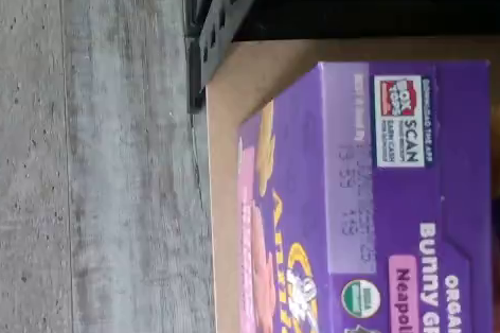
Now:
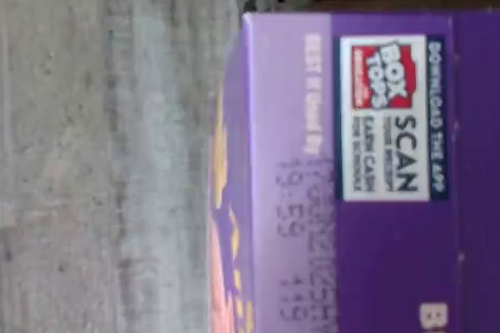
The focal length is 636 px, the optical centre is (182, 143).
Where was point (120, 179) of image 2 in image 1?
[79, 196]
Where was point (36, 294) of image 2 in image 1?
[0, 301]
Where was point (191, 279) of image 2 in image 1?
[142, 287]
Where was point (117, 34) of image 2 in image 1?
[78, 68]
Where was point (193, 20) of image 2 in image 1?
[145, 57]
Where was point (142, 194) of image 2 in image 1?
[99, 210]
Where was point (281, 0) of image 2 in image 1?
[213, 40]
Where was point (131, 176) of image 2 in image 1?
[89, 194]
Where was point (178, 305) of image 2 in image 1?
[130, 311]
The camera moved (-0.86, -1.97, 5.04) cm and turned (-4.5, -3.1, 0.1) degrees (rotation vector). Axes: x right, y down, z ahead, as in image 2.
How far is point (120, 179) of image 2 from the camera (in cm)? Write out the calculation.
In image 1: (79, 196)
Lens distortion: small
With the camera's turn undone = (79, 196) rotated by (4.5, 3.1, -0.1) degrees = (114, 146)
Disparity in y = 146 − 179 = -33 px
Pixels from centre = 146 − 143 = 3 px
Depth = (focal length × move down − pixels from centre × move ahead) / disparity = (636 × (-1.97) − 3 × 5.04) / (-33) = (-1252.92 − 15.12) / (-33) = -1268.04 / (-33) = 38.4 cm
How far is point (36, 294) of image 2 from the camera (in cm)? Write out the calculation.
In image 1: (0, 301)
Lens distortion: small
With the camera's turn undone = (0, 301) rotated by (4.5, 3.1, -0.1) degrees = (40, 247)
Disparity in y = 247 − 294 = -47 px
Pixels from centre = 247 − 143 = 104 px
Depth = (focal length × move down − pixels from centre × move ahead) / disparity = (636 × (-1.97) − 104 × 5.04) / (-47) = (-1252.92 − 524.16) / (-47) = -1777.08 / (-47) = 37.8 cm
